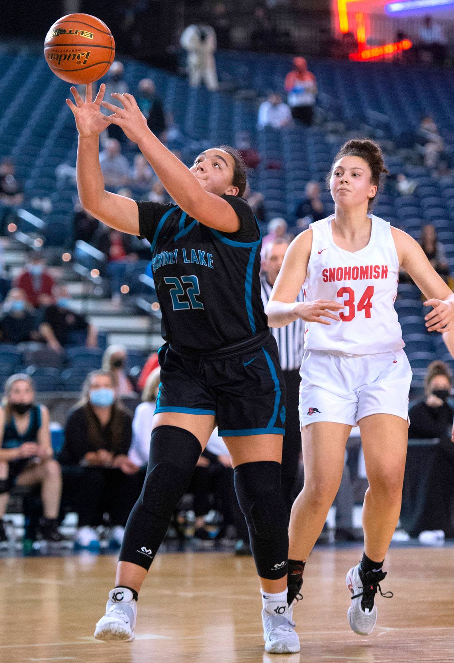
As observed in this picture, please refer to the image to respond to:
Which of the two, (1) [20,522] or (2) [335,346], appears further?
(1) [20,522]

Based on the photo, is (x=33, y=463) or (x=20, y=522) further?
(x=20, y=522)

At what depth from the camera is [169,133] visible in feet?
56.5

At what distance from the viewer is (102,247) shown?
12844mm

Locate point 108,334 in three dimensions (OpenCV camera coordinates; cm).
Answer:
(-152, 4, 1230)

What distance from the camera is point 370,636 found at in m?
3.75

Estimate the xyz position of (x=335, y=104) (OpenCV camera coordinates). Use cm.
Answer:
(261, -546, 2286)

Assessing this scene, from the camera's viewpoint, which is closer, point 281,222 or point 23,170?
point 281,222

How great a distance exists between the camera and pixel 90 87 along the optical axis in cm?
351

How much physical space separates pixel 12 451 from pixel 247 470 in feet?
15.5

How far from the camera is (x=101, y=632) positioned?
10.0 ft

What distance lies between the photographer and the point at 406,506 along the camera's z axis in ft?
28.0

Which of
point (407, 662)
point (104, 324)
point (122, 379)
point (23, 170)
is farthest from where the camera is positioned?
point (23, 170)

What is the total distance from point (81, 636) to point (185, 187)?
1798mm

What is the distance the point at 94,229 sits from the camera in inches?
515

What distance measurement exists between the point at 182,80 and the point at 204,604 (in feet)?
63.5

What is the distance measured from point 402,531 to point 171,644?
569cm

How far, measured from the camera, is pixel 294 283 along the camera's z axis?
3.73 meters

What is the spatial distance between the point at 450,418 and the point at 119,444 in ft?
9.69

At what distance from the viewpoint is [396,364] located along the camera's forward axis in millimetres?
3678

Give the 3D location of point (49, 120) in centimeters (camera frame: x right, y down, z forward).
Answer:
(-326, -387, 1750)

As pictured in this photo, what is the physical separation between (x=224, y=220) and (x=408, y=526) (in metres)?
5.88

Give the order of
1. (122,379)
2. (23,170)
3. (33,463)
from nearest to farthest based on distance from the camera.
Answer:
(33,463), (122,379), (23,170)
